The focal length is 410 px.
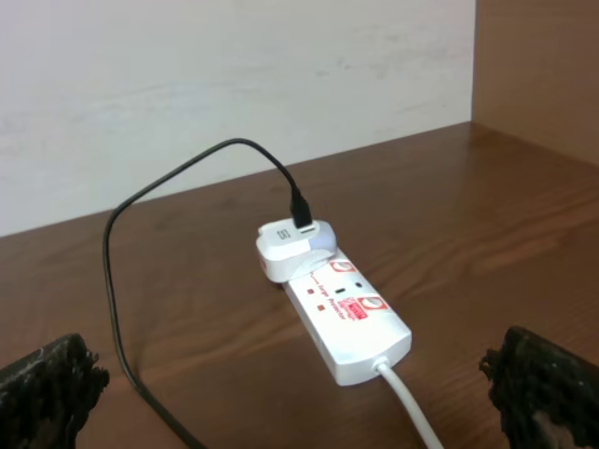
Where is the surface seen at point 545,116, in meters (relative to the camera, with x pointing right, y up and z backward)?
(0.355, 0.156, -0.591)

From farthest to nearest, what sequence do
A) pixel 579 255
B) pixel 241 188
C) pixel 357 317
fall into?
pixel 241 188 → pixel 579 255 → pixel 357 317

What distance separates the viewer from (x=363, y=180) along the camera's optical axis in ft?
1.869

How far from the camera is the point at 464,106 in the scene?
712mm

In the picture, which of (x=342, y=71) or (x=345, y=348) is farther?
(x=342, y=71)

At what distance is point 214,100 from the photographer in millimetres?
559

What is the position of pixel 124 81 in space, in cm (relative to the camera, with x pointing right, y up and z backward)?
(-22.5, 18.3, -50.9)

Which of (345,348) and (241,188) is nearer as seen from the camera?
(345,348)

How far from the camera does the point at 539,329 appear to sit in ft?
1.004

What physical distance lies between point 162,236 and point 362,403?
0.331 meters

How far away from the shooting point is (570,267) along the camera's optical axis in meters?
0.362

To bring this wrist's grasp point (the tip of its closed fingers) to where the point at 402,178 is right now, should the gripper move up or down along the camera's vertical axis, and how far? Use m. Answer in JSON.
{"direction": "up", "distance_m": 0.097}

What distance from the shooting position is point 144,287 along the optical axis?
16.24 inches

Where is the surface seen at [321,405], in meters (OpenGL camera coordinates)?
(0.014, -0.121, -0.269)

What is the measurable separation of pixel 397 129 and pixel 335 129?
11.6cm

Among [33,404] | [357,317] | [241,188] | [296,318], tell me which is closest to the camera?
[33,404]

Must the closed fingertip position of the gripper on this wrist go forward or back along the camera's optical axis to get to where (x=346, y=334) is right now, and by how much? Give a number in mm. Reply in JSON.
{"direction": "forward", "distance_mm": 195}

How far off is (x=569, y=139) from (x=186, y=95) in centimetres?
52.9

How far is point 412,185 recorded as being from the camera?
53.5 centimetres

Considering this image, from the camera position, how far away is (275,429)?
0.258 metres

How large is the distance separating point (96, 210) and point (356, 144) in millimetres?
412

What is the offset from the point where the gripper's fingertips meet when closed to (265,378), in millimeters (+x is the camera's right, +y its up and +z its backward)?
(-22, -78, -199)

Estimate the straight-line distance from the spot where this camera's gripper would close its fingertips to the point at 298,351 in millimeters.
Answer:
226

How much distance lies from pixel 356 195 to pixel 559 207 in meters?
0.227

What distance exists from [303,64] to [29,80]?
0.354 m

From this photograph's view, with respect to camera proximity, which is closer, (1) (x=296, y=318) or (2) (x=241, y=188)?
(1) (x=296, y=318)

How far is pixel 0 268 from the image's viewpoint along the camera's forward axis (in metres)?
0.479
